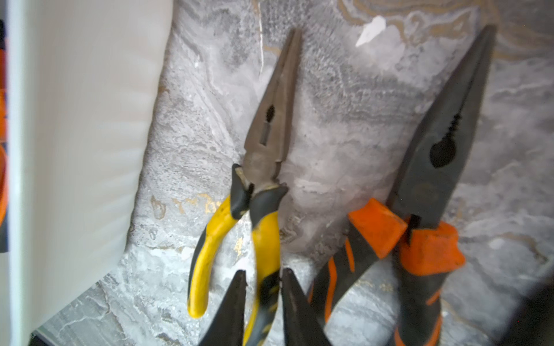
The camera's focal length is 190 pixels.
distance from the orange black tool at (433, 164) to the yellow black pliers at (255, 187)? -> 73 mm
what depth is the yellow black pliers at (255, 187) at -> 93 mm
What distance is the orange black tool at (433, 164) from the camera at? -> 76 mm
